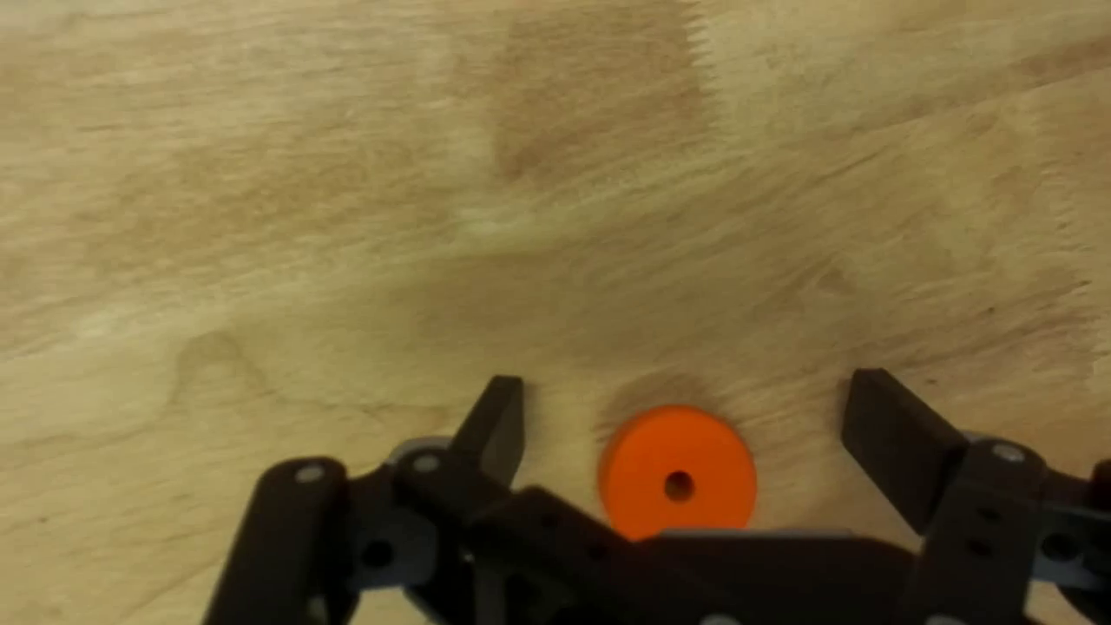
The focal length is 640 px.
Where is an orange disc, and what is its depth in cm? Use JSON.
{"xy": [677, 470], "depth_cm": 15.5}
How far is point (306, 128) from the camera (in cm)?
15.8
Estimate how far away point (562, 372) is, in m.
0.161
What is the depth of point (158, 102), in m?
0.157
